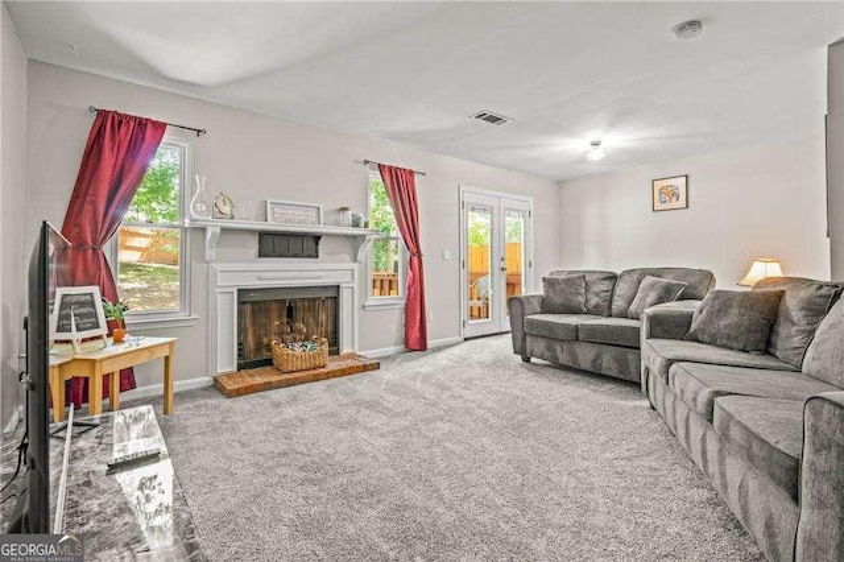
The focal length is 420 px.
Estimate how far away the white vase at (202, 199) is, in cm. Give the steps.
Edge pixels: (200, 174), (200, 219)
Actual span: about 35.6 cm
Apparent span = 219 - 174 = 45 px
Depth = focal length * actual span / apparent span = 420 * 35.6 / 45 = 332.3 cm
